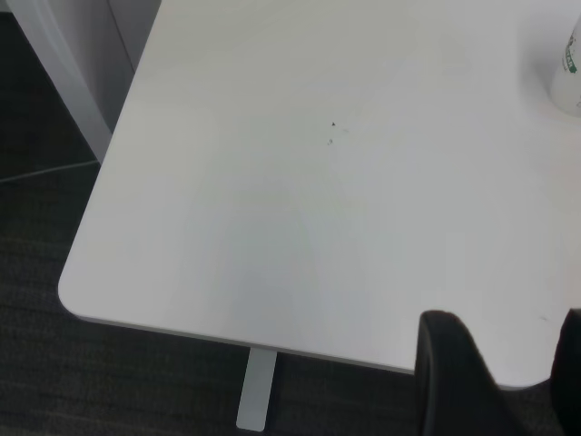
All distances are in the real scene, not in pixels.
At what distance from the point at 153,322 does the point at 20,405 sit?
1.11 meters

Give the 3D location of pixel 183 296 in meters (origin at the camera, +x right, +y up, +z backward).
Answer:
(-0.100, -0.064, -0.495)

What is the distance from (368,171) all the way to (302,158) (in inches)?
2.61

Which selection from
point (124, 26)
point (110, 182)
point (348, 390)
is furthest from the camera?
point (348, 390)

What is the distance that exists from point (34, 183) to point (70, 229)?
7.87 inches

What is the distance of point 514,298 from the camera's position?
0.49 metres

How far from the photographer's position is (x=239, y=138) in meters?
0.57

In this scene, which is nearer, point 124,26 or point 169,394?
point 124,26

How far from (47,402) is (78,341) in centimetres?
15.8

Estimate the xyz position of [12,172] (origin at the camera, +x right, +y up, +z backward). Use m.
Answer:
(-0.852, 0.158, -1.682)

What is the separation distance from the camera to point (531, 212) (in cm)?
52.7

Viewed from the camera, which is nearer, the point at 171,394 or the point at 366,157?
the point at 366,157

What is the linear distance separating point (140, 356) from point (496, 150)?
1.13 meters

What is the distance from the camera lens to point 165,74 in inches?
23.77

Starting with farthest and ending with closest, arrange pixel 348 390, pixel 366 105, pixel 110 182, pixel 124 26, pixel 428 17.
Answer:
pixel 348 390 → pixel 124 26 → pixel 428 17 → pixel 366 105 → pixel 110 182

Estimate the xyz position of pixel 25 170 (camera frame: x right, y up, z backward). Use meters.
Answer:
(-0.812, 0.163, -1.685)

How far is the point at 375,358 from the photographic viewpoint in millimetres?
470

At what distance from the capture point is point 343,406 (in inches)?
53.58

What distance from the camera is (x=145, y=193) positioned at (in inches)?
21.30

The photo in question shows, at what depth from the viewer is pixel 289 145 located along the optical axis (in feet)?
1.85

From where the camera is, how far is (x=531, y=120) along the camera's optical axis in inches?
22.54

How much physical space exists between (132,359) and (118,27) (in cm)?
79.9

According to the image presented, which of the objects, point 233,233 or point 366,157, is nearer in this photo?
point 233,233
